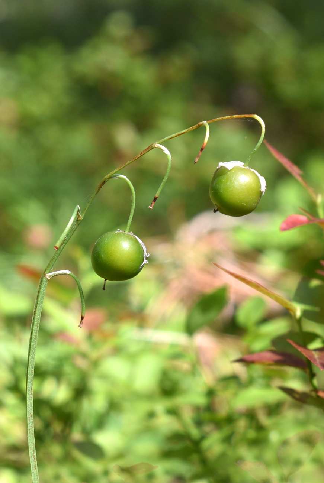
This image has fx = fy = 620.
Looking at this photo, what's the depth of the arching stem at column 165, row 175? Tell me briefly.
The depth is 3.4 in.
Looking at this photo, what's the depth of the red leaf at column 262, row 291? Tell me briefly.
The depth is 3.7 in.
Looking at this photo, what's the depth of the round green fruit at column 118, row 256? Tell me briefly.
The depth is 3.5 in.
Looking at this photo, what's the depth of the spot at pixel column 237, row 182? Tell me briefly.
The depth is 3.5 in.
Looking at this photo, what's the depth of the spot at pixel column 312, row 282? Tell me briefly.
The depth is 4.6 in.
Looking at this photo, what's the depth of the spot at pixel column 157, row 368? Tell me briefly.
The depth is 5.2 in.
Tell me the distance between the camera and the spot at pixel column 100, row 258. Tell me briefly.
3.5 in from the camera.
